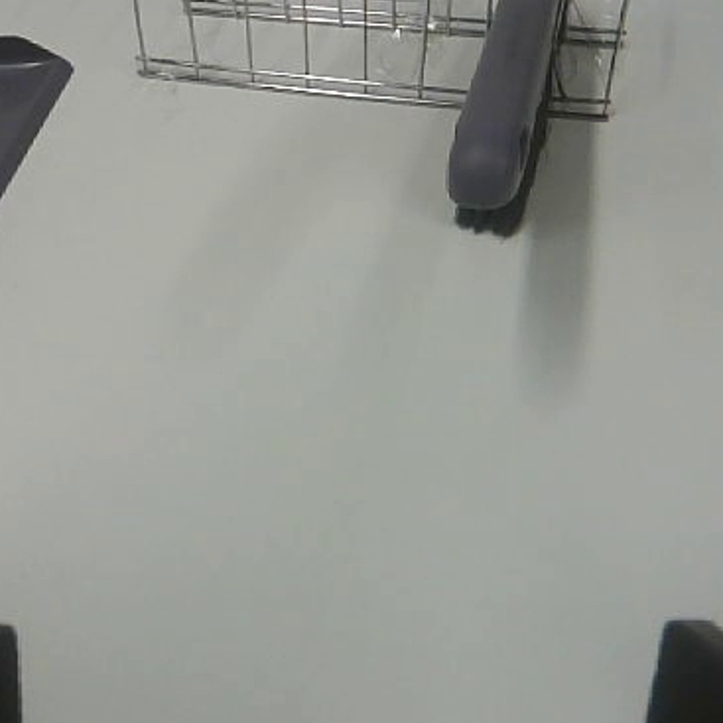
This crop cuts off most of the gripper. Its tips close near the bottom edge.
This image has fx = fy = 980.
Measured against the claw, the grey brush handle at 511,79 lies right.
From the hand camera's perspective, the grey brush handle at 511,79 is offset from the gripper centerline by 64 mm up.
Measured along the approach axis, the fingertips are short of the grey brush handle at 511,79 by 320 mm.
